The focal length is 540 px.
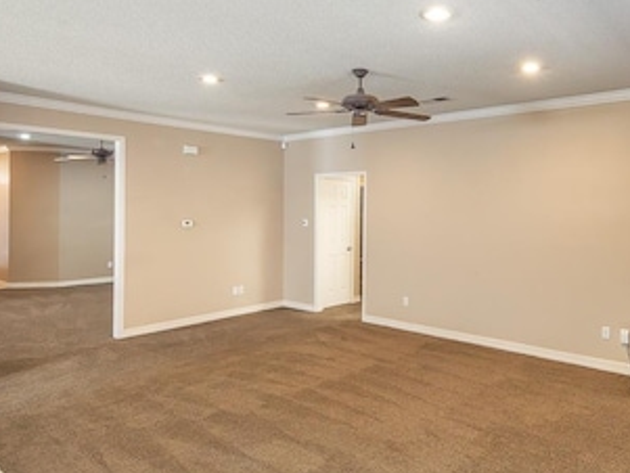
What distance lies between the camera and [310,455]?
313cm

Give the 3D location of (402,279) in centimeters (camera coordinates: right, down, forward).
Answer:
(112, 57, 673)

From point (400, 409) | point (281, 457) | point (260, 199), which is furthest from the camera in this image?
point (260, 199)

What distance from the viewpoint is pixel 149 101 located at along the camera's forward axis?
5.86 m

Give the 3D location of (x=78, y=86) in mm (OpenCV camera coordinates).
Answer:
(-2118, -1310, 5209)

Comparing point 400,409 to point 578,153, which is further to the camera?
point 578,153

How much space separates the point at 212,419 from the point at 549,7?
332 cm

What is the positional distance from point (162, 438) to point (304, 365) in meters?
1.88

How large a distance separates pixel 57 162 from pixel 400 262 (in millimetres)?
7688

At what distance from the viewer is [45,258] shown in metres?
10.9

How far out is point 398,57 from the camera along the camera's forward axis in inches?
161

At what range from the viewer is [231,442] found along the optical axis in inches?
131

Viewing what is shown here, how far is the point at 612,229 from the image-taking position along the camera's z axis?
494 centimetres

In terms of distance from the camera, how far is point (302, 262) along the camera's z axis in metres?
8.08

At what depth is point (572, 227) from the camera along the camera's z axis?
5221 millimetres

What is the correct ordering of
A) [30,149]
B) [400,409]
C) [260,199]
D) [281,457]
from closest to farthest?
1. [281,457]
2. [400,409]
3. [260,199]
4. [30,149]

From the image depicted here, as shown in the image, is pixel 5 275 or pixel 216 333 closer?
pixel 216 333

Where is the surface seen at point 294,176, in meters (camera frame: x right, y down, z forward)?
(-0.28, -0.83, 8.15)

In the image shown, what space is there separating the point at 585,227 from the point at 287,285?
4431 mm

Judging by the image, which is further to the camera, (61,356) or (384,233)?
(384,233)

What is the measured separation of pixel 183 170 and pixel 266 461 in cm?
469

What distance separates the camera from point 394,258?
6.83m

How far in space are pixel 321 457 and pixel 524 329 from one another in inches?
129
